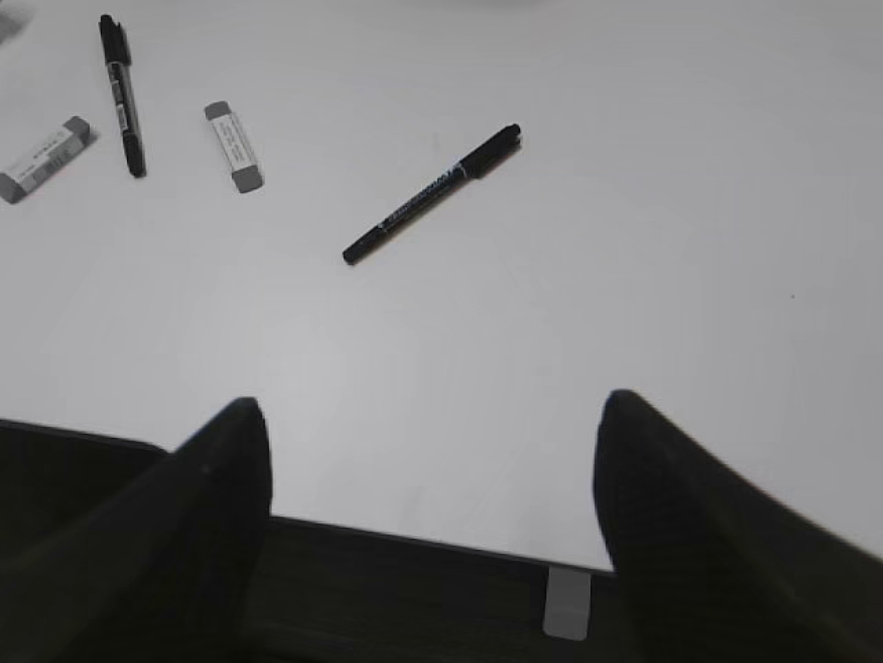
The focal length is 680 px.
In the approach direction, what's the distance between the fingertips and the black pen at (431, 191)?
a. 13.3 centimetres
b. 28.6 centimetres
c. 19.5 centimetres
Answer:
b
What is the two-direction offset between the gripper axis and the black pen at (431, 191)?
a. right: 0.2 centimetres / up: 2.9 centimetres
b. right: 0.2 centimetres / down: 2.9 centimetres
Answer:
b
